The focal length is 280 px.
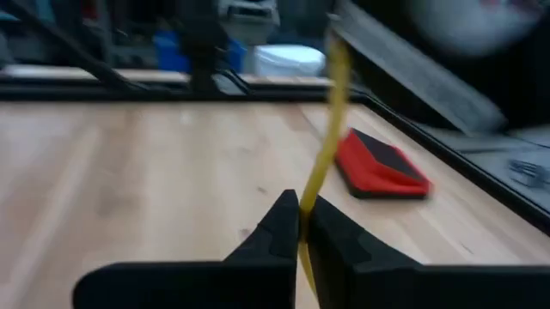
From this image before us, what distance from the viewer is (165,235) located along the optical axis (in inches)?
10.27

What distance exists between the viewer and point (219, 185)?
0.332 m

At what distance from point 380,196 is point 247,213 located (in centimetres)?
16.9

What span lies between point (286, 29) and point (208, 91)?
2651 mm

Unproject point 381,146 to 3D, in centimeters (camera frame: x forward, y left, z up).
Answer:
(39.9, -15.1, 1.4)

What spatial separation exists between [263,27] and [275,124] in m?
3.468

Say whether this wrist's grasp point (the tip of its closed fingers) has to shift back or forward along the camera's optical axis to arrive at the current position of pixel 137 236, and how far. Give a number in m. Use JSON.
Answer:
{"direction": "forward", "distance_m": 0.147}

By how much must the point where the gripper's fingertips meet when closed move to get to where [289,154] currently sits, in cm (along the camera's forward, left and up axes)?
(30.6, -0.8, 2.0)

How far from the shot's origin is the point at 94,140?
379 mm

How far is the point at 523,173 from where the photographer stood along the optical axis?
2121 millimetres

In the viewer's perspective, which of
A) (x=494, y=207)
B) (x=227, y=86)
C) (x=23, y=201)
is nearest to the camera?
(x=23, y=201)

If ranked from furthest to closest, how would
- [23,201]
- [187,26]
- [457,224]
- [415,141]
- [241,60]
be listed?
[241,60] → [415,141] → [187,26] → [457,224] → [23,201]

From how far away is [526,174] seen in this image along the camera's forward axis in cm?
212.4

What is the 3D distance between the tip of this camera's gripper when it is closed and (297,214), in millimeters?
24

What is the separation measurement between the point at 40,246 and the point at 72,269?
41 millimetres

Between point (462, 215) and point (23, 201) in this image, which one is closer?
point (23, 201)

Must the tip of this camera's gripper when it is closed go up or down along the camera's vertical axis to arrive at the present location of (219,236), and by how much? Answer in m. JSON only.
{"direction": "down", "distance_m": 0.059}

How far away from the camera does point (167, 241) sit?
25.5cm

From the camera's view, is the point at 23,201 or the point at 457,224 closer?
the point at 23,201

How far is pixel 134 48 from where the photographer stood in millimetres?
2585

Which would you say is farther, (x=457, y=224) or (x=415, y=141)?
(x=415, y=141)

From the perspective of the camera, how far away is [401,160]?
1.288 ft

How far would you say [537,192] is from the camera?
191.6cm

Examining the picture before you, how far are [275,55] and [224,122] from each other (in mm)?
1234

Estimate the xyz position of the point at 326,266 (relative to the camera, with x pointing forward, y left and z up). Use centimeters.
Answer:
(7.5, -1.3, -3.0)

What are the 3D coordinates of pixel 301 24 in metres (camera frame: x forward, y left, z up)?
(2.804, -0.250, 1.332)

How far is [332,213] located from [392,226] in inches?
10.30
